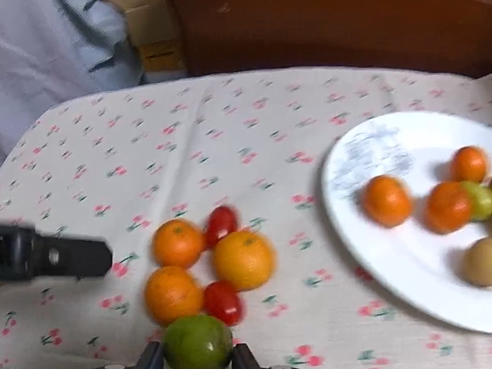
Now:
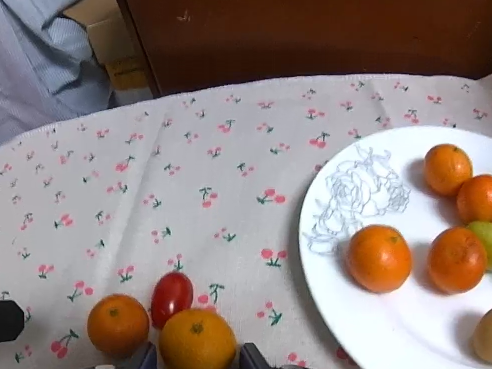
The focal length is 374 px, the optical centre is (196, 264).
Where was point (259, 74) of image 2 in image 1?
[285, 64]
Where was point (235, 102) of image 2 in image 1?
[267, 84]
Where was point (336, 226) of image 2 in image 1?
[353, 179]
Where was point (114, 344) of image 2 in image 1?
[176, 257]
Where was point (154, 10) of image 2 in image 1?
[197, 1]
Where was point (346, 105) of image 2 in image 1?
[361, 92]
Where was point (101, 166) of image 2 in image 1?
[149, 130]
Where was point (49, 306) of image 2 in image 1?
[108, 236]
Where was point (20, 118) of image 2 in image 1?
[54, 91]
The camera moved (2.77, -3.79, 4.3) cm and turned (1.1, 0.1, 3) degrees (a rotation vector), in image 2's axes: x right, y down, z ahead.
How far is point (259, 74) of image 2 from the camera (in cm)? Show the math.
Same point in image 1: (285, 64)
Lens distortion: too large to triangulate
Depth by eye ≈ 35.5 cm
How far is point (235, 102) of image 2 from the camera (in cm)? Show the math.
Same point in image 1: (267, 84)
Lens distortion: too large to triangulate
Depth by eye ≈ 30.3 cm
